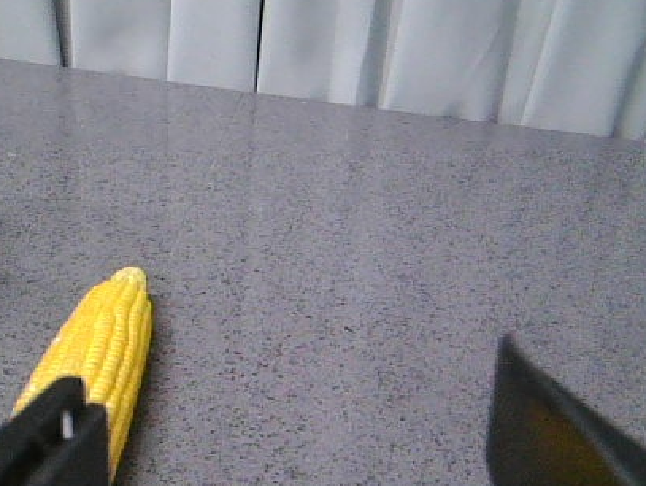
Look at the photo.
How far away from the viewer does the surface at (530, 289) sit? roughly 541 mm
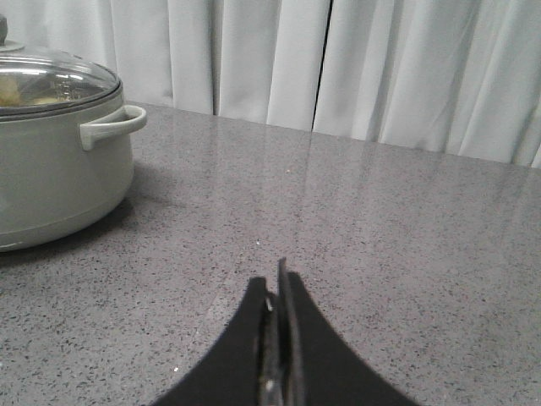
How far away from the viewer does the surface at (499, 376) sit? roughly 315 mm
